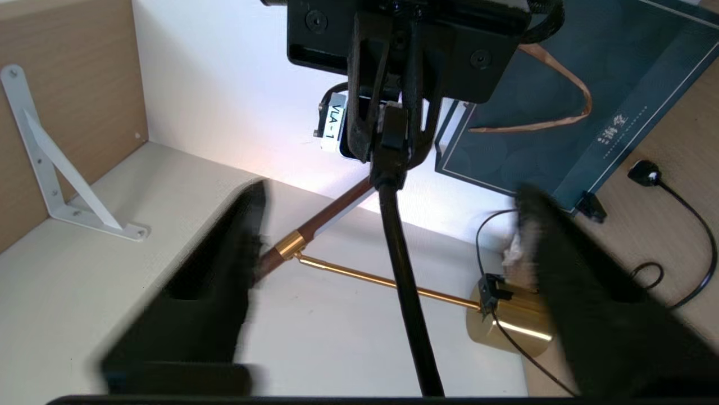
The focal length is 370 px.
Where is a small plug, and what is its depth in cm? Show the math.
Location: (646, 171)
Endpoints: (632, 166), (659, 179)
Size in pixels = sqrt((659 - 632)^2 + (179 - 166)^2) = 30 px
Physical size ≈ 3.7 cm
Depth = focal length * physical size / size in pixels = 370 * 3.7 / 30 = 45.6 cm
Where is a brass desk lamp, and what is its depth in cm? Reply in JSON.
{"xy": [511, 320], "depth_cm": 57.0}
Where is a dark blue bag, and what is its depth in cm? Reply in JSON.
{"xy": [561, 84], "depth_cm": 49.9}
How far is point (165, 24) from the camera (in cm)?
63.5
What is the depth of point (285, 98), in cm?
68.3
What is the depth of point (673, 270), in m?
0.414
